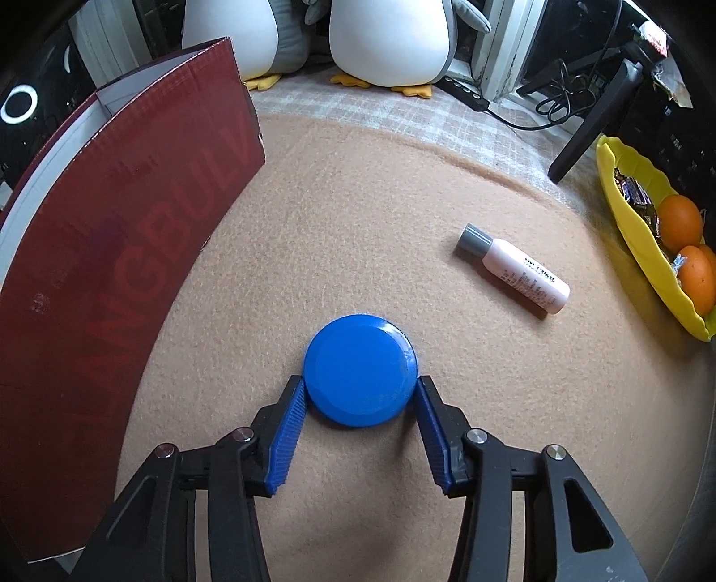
Operator: How far off is the blanket at column 381, row 214 from the blue disc at column 359, row 369, in centimetres?
Robot: approx. 9.2 cm
Operator: Is the separation between the blanket at column 381, row 214 and the camera under 30 cm? Answer yes or no.
Robot: yes
Operator: Please determine how far apart pixel column 534, row 248 and the pink bottle at column 514, row 273 are. Report lengths in centimetres.
Robot: approx. 4.4 cm
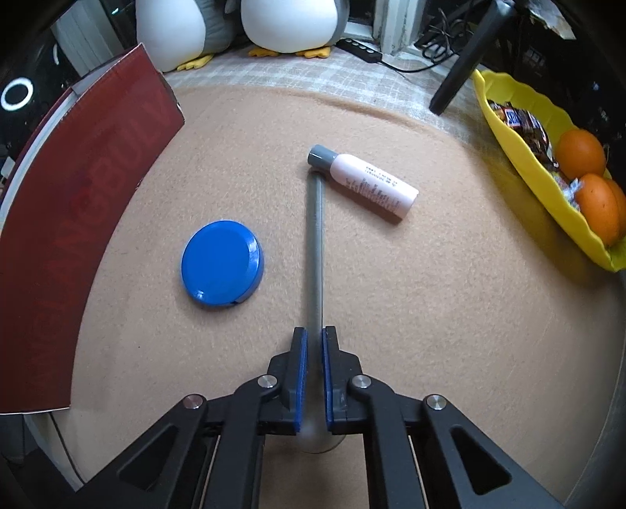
Operator: How far off is the blue round lid at column 221, row 270 from the grey cap at column 321, row 157, in centimetres?
Robot: approx. 9.1 cm
Operator: Is the separation between the grey spoon at column 315, row 235 and the camera under 10 cm? Answer yes or no.
Robot: no
Operator: Please determine how far apart pixel column 484, row 142 and pixel column 345, row 329 are. Report lengths in centimetres.
Robot: approx. 21.2 cm
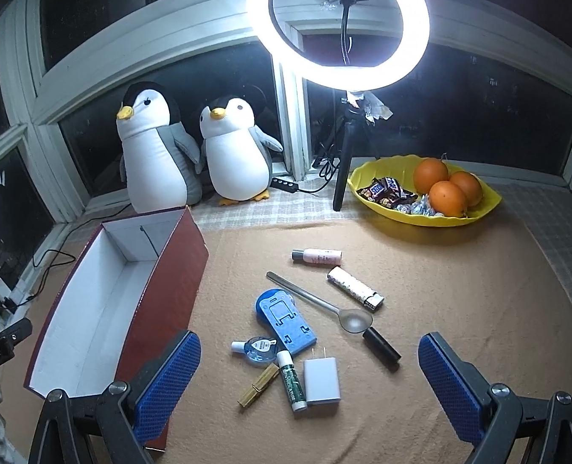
Operator: How far off is the metal spoon at column 320, row 300 from the patterned lighter at column 355, row 288, in centimetres?
Robot: approx. 4.8 cm
Operator: Is the separation between the small pink bottle at column 317, row 257 and the camera under 50 cm? Answer yes or no.
Robot: yes
Operator: Please determine how far apart the white charger plug at column 322, row 381 and the yellow leaf-shaped dish at column 488, row 201 are. Report lengths in centimetres.
Robot: approx. 44.5 cm
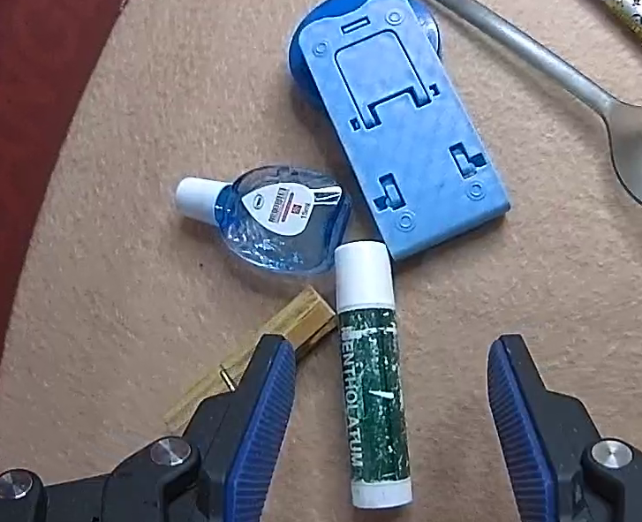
Operator: How far off is the spoon at column 577, row 84 from the small blue bottle at column 272, row 217, in centimetres?
Robot: approx. 9.9 cm
Operator: Is the separation between the small blue bottle at column 272, row 217 and the camera under 30 cm? Answer yes or no.
Robot: yes
Operator: Please determine how far apart pixel column 358, row 35 and the green lip balm stick at column 374, row 373 are. Report lengths in centimetres.
Robot: approx. 9.7 cm
